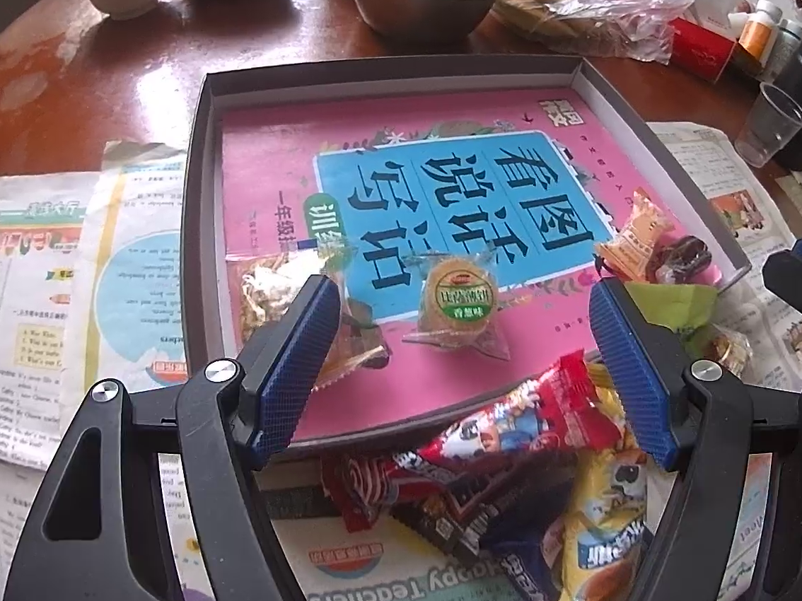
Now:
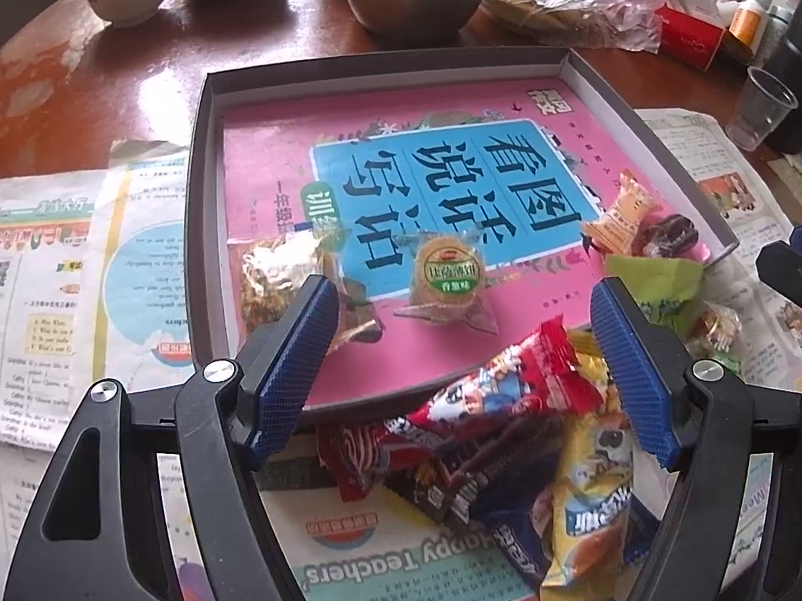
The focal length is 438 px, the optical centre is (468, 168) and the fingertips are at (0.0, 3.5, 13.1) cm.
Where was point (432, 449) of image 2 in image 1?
[443, 484]
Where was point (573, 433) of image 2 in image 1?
[589, 469]
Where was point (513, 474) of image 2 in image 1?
[522, 504]
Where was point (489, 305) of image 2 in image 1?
[501, 330]
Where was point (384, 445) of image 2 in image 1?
[393, 478]
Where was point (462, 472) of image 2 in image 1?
[473, 504]
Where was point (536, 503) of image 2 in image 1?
[547, 535]
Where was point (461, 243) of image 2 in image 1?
[473, 266]
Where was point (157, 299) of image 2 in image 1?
[151, 314]
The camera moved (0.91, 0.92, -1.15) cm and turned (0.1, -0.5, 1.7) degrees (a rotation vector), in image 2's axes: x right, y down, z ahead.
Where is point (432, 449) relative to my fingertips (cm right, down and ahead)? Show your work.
In image 1: (443, 484)
Lens distortion: too large to triangulate
Estimated depth ≈ 14.0 cm
Right of the camera ≈ -1.4 cm
Down from the camera ≈ 10.6 cm
Offset = (right, down, depth) − fingertips = (-1.4, 10.6, 14.0) − (0.0, 3.5, 13.1) = (-1.4, 7.1, 0.9) cm
Between the fingers? no
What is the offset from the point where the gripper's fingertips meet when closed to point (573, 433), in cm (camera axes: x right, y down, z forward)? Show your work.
In image 1: (589, 469)
Lens distortion: too large to triangulate
Estimated depth ≈ 13.7 cm
Right of the camera ≈ 3.9 cm
Down from the camera ≈ 9.8 cm
Offset = (right, down, depth) − fingertips = (3.9, 9.8, 13.7) − (0.0, 3.5, 13.1) = (3.9, 6.3, 0.6) cm
Between the fingers? no
